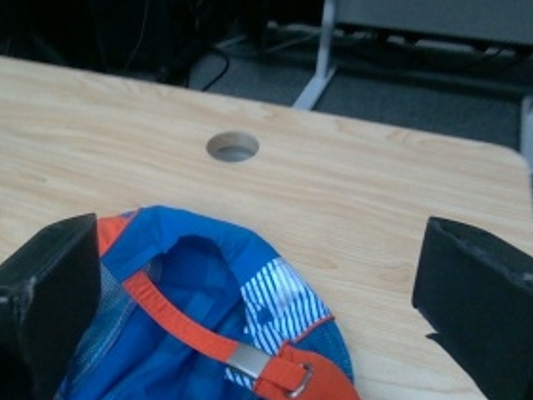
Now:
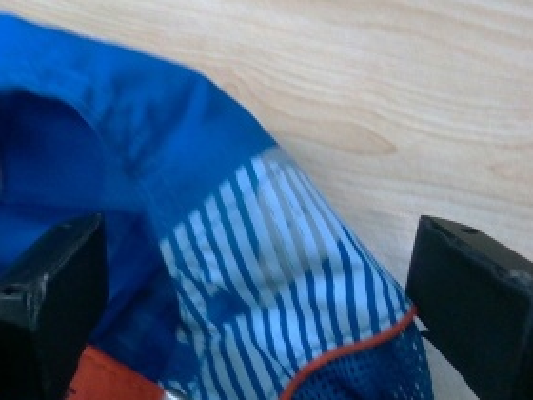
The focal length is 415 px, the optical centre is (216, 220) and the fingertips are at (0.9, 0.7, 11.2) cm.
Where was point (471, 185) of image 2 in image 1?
[370, 282]
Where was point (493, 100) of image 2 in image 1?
[382, 247]
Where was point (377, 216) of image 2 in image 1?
[328, 294]
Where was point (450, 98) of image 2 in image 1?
[362, 245]
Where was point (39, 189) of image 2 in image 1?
[177, 276]
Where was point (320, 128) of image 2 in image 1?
[303, 257]
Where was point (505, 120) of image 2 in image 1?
[386, 256]
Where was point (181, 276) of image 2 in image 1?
[248, 301]
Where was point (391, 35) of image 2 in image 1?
[336, 217]
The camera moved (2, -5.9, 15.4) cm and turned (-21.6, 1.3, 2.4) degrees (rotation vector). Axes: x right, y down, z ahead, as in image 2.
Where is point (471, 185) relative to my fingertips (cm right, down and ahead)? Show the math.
Same point in image 1: (370, 282)
Lens distortion: small
Without the rotation = (370, 282) rotated by (21.6, -1.3, -2.4) degrees = (361, 117)
Shift in x = 361 - 471 = -110 px
Pixels from centre = 361 - 216 = 145 px
Depth = (focal length * move right - pixels from centre * move ahead) / shift = (415 * 2 - 145 * 15.4) / (-110) = (830 - 2233) / (-110) = -1403 / (-110) = 12.8 cm
Right of the camera = (x - centre x) * depth / focal length = (471 - 216) * 12.8 / 415 = 7.9 cm
Down from the camera = (y - centre y) * depth / focal length = (185 - 220) * 12.8 / 415 = -1.1 cm
From the fingertips = (right, down, depth) - fingertips = (7.9, -1.1, 12.8) - (0.9, 0.7, 11.2) = (7.0, -1.8, 1.6) cm
Between the fingers? no
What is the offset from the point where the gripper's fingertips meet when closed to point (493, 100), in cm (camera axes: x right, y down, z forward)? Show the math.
Same point in image 1: (382, 247)
Lens distortion: small
Without the rotation = (382, 247) rotated by (21.6, -1.3, -2.4) degrees = (377, 79)
Shift in x = 377 - 493 = -116 px
Pixels from centre = 377 - 216 = 161 px
Depth = (focal length * move right - pixels from centre * move ahead) / shift = (415 * 2 - 161 * 15.4) / (-116) = (830 - 2479.4) / (-116) = -1649.4 / (-116) = 14.2 cm
Right of the camera ~ 9.6 cm
Down from the camera ~ -4.2 cm
From the fingertips = (right, down, depth) - fingertips = (9.6, -4.2, 14.2) - (0.9, 0.7, 11.2) = (8.7, -4.9, 3.0) cm
Between the fingers? no
